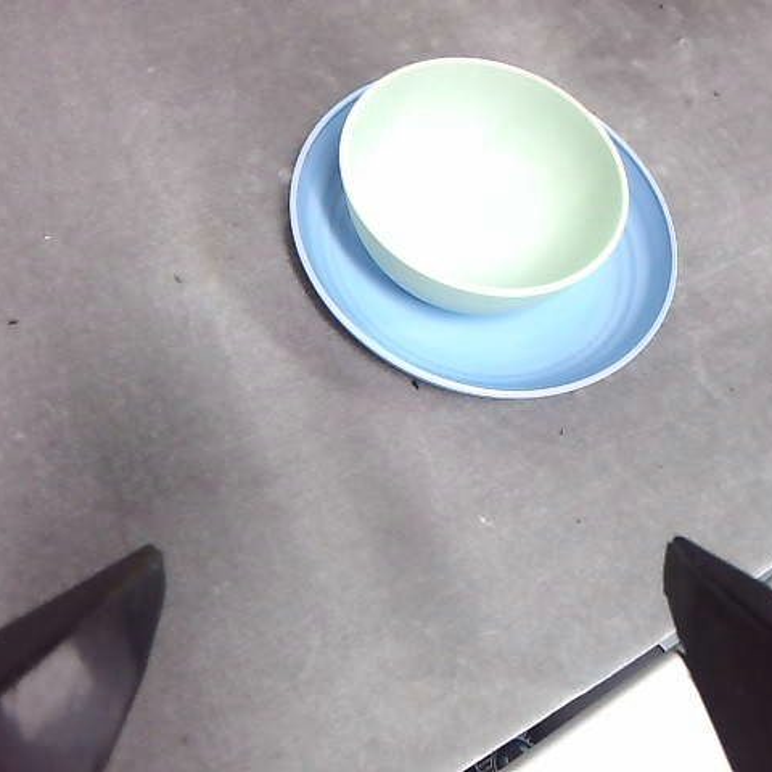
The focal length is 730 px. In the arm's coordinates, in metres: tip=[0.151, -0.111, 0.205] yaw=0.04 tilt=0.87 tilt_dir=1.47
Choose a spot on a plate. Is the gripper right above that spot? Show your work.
Plate: at (554, 346)
Where the gripper would land: (346, 691)
Gap right in the picture: about 0.096 m
Gap up in the picture: about 0.159 m
Picture right, in the arm's axes = (cos(yaw), sin(yaw)) = (cos(0.04), sin(0.04)) = (0.999, 0.040)
Picture up, in the arm's axes = (-sin(yaw), cos(yaw)) = (-0.040, 0.999)
Move = gap right * picture right + gap up * picture up = 0.096 * (0.999, 0.040) + 0.159 * (-0.040, 0.999) = (0.090, 0.163) m
Goal = tip + move = (0.151, -0.111) + (0.090, 0.163) = (0.241, 0.052) m
Length of the move = sqrt(0.090^2 + 0.163^2) = 0.186 m
Lined up (within 0.02 m)? 0.186 >= 0.02, so no
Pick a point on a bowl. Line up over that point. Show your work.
Bowl: at (486, 180)
Where the gripper would land: (346, 691)
Gap right in the picture: about 0.064 m
Gap up in the picture: about 0.256 m
Picture right, in the arm's axes = (cos(yaw), sin(yaw)) = (cos(0.04), sin(0.04)) = (0.999, 0.040)
Picture up, in the arm's axes = (-sin(yaw), cos(yaw)) = (-0.040, 0.999)
Move = gap right * picture right + gap up * picture up = 0.064 * (0.999, 0.040) + 0.256 * (-0.040, 0.999) = (0.054, 0.258) m
Goal = tip + move = (0.151, -0.111) + (0.054, 0.258) = (0.205, 0.147) m
Length of the move = sqrt(0.054^2 + 0.258^2) = 0.264 m
Lined up to begin with (within 0.02 m)? 0.264 >= 0.02, so no
